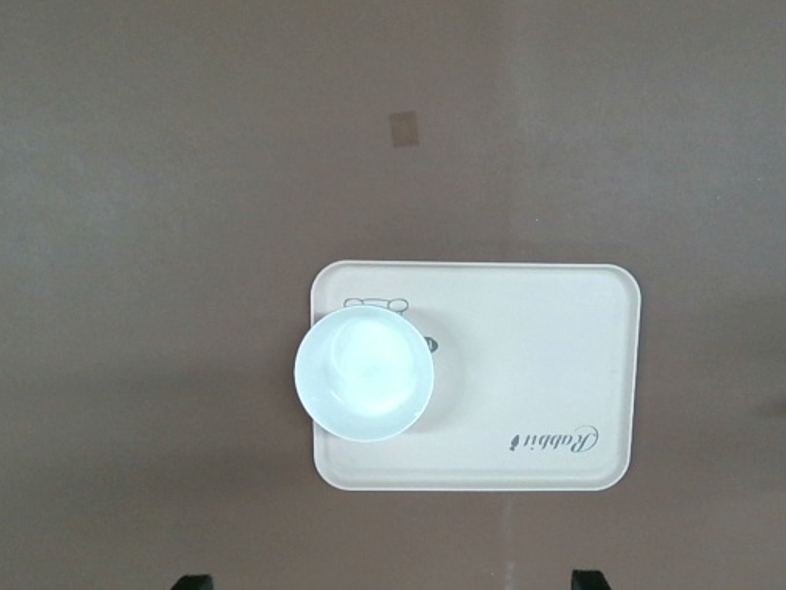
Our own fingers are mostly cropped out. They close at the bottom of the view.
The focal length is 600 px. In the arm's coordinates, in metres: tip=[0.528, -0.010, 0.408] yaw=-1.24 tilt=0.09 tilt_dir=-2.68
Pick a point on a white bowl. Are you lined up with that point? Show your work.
White bowl: pixel (364, 376)
Going straight down, the gripper lands at: (417, 350)
Error right in the image ≈ -0.049 m
Error up in the image ≈ -0.025 m
Image right, in the arm's axes = (cos(yaw), sin(yaw)) = (cos(-1.24), sin(-1.24)) = (0.325, -0.946)
Image up, in the arm's axes = (-sin(yaw), cos(yaw)) = (0.946, 0.325)
Move = error right × image right + error up × image up = -0.049 × (0.325, -0.946) + (-0.025) × (0.946, 0.325) = (-0.040, 0.038) m
Target = tip + move = (0.528, -0.010) + (-0.040, 0.038) = (0.488, 0.028) m
Distance to move = √((-0.040)² + 0.038²) = 0.055 m
Lined up (within 0.02 m)? 0.055 ≥ 0.02, so no
